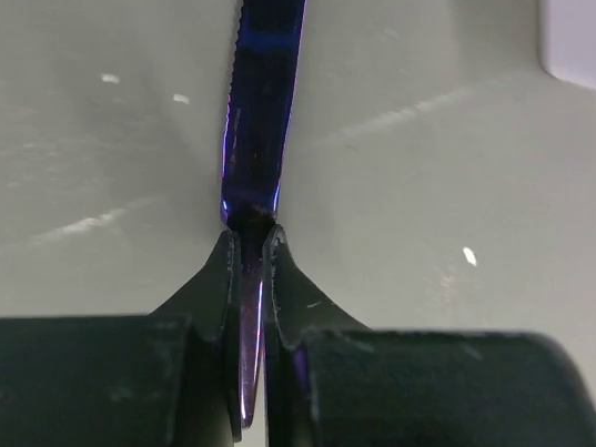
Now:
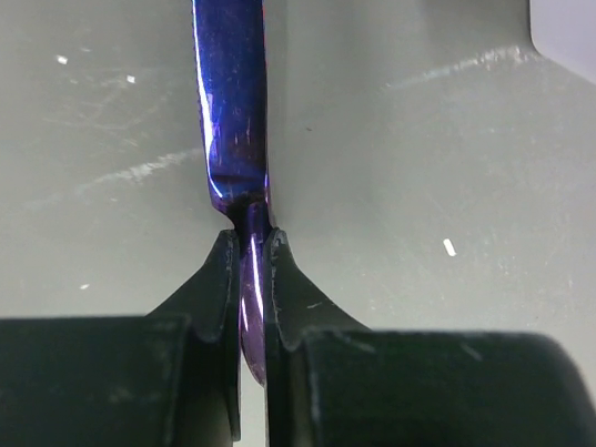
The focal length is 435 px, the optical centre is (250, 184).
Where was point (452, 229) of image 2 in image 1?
[470, 239]
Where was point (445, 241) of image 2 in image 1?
[464, 249]
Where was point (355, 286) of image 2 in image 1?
[380, 304]
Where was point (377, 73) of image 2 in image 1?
[409, 93]
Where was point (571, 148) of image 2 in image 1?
[571, 157]
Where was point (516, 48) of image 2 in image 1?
[527, 68]
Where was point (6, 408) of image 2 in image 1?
on the gripper
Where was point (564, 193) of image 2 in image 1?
[566, 199]
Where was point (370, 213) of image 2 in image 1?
[397, 229]
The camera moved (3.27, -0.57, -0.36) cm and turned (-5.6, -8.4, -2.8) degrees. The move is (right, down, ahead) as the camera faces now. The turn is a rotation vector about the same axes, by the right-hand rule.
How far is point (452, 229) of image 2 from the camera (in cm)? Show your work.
Match in image 1: (470, 239)
Lens distortion: small
With the camera's turn undone = (470, 239) rotated by (5.6, 8.4, 2.8) degrees = (552, 212)
Disparity in x = 552 - 452 = 100 px
Pixels from centre = 552 - 250 = 302 px
Depth = (focal length * move right - pixels from centre * move ahead) / disparity = (435 * 3.27 - 302 * (-0.36)) / 100 = (1422.45 - (-108.72)) / 100 = 1531.17 / 100 = 15.3 cm
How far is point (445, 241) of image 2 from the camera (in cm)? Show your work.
Match in image 1: (464, 249)
Lens distortion: small
With the camera's turn undone = (464, 249) rotated by (5.6, 8.4, 2.8) degrees = (544, 223)
Disparity in x = 544 - 445 = 99 px
Pixels from centre = 544 - 250 = 294 px
Depth = (focal length * move right - pixels from centre * move ahead) / disparity = (435 * 3.27 - 294 * (-0.36)) / 99 = (1422.45 - (-105.84)) / 99 = 1528.29 / 99 = 15.4 cm
